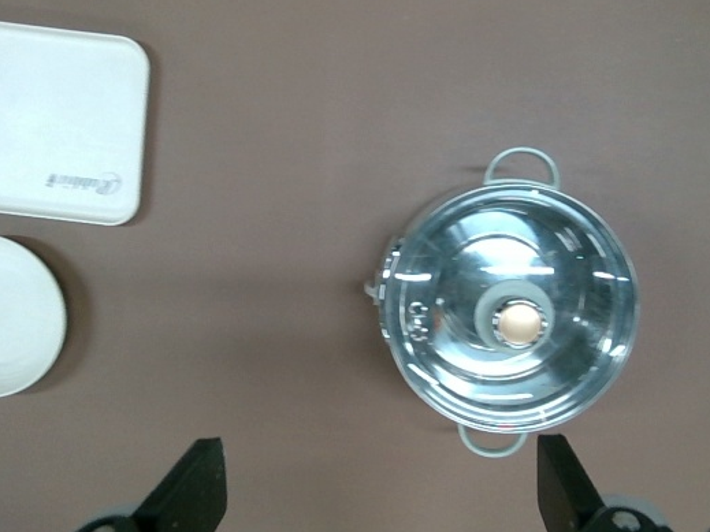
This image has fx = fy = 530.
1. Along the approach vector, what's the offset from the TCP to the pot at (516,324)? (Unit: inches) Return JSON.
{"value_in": 11.2}
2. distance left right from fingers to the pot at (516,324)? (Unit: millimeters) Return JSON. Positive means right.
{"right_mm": 99}
